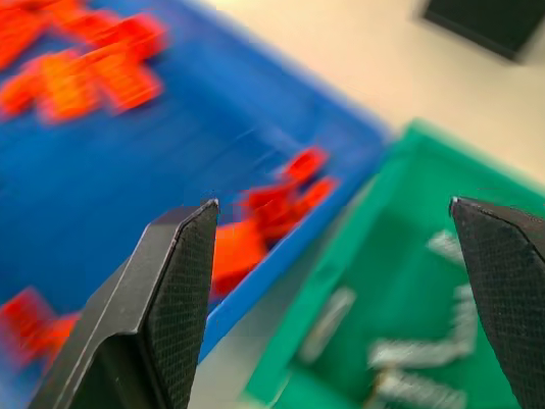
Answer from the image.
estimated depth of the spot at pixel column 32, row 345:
0.177 meters.
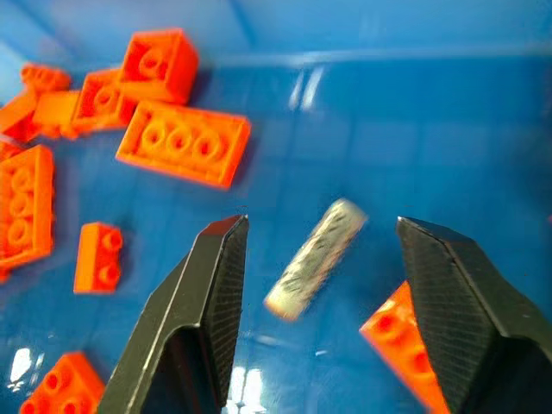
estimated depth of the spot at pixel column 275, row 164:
0.158 meters.
